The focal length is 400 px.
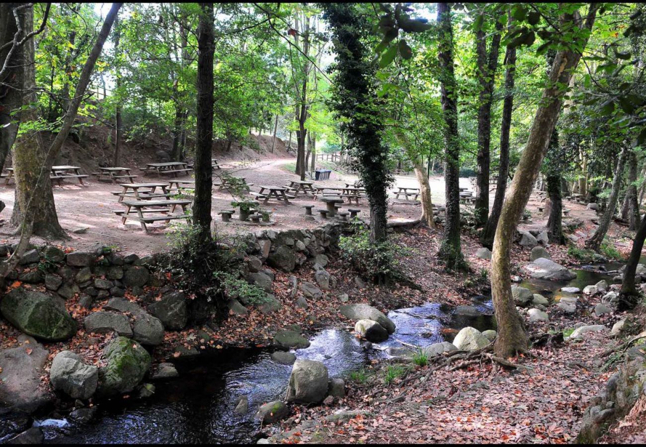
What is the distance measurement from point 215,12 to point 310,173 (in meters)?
20.7

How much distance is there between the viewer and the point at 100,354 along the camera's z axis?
5.71m

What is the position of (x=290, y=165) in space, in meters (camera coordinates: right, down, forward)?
(-2.38, -4.34, 29.59)

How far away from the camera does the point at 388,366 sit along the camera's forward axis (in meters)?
6.39

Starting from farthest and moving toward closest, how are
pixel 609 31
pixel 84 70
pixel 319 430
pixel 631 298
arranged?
pixel 631 298, pixel 609 31, pixel 84 70, pixel 319 430

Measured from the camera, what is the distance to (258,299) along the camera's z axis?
777 centimetres

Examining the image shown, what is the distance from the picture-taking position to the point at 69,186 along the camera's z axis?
1421 cm

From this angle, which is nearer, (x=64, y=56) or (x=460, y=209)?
(x=64, y=56)

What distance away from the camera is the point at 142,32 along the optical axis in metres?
7.17

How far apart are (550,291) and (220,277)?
8718 mm

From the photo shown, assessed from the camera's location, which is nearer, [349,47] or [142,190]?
[349,47]

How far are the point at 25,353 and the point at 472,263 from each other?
1109cm

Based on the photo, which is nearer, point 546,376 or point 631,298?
point 546,376

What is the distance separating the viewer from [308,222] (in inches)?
458

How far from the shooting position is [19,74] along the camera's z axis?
423cm

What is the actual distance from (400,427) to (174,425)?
2.74m

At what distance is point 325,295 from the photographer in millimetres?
9375

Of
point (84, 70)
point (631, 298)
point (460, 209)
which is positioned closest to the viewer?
point (84, 70)

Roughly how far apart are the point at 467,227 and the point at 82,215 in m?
12.1

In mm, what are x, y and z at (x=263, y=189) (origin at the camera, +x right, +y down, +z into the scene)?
(-2246, -1288, 15062)

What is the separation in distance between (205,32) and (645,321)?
810 centimetres

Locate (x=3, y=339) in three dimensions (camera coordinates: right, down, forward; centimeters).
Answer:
(-440, 160, 549)

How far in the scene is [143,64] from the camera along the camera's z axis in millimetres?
7621
